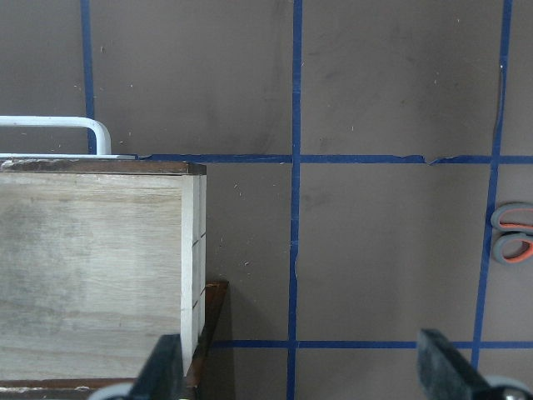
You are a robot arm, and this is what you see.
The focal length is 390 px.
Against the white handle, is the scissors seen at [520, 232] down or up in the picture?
Down.
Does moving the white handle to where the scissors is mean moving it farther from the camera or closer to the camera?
Farther.
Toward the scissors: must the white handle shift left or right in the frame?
Right.
